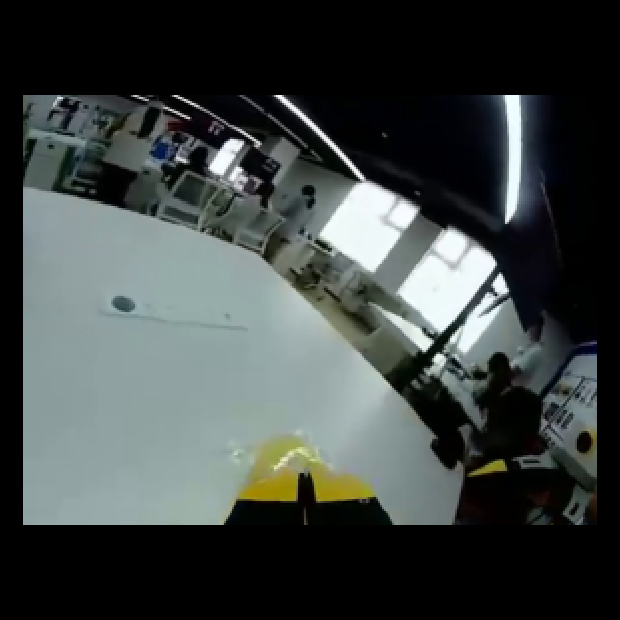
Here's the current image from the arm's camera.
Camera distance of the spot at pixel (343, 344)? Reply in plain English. The estimated depth of the spot at pixel (343, 344) from the camera is 84.7 cm.
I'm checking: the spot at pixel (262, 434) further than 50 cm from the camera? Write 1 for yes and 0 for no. 0
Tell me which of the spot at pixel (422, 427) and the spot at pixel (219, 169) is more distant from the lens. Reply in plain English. Of the spot at pixel (422, 427) and the spot at pixel (219, 169), the one farther from the camera is the spot at pixel (219, 169).
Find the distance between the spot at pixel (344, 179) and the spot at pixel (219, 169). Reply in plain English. The real-world distance between the spot at pixel (344, 179) and the spot at pixel (219, 169) is approximately 301.2 cm.
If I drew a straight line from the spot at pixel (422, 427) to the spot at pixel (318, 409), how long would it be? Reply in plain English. The vector from the spot at pixel (422, 427) to the spot at pixel (318, 409) has a length of 40.3 cm.
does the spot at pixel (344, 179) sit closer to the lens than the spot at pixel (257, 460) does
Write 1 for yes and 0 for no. 0
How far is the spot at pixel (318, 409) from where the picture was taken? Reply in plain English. From the look of it, the spot at pixel (318, 409) is 45.0 cm from the camera.
